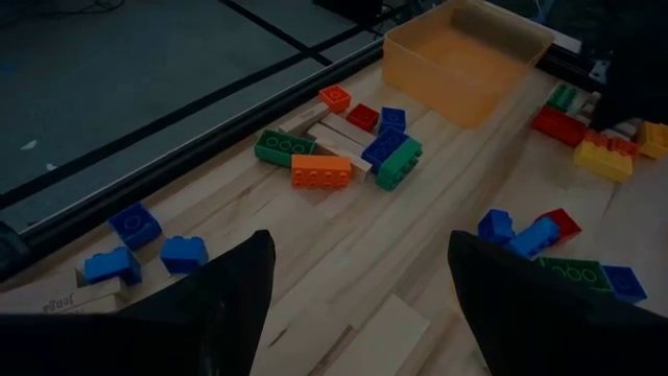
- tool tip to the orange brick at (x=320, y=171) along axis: 25.4 centimetres.
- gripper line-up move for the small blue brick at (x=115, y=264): 19.1 centimetres left, 9.5 centimetres down.
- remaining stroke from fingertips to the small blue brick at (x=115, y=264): 14.0 centimetres.
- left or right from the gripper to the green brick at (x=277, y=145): Left.
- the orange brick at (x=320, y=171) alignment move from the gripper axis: 2.8 centimetres left, 5.0 centimetres down.
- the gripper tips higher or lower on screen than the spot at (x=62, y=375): Higher.
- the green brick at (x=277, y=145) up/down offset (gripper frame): 2.9 centimetres down.
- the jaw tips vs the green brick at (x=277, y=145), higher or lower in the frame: Lower.
